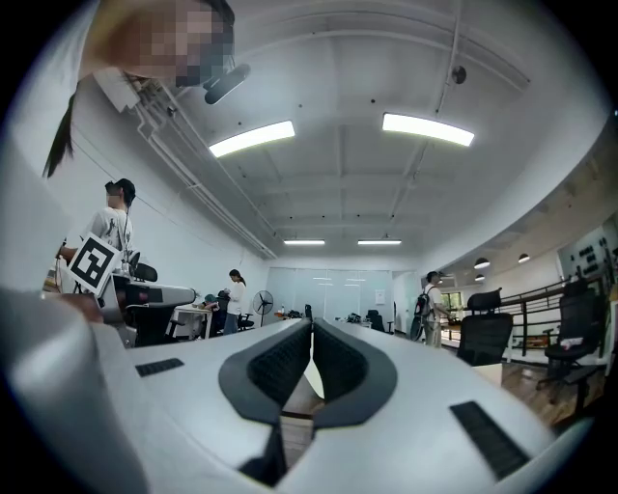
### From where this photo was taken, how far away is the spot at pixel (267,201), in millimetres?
3943mm.

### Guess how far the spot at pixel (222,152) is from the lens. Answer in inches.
Its depth is about 61.6in.

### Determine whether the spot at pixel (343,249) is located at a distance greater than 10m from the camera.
No

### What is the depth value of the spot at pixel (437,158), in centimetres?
I'd say 210.1cm.

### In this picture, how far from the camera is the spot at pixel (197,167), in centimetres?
That's 229.2cm.

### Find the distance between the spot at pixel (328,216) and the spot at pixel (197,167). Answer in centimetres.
Estimated: 364.4cm.

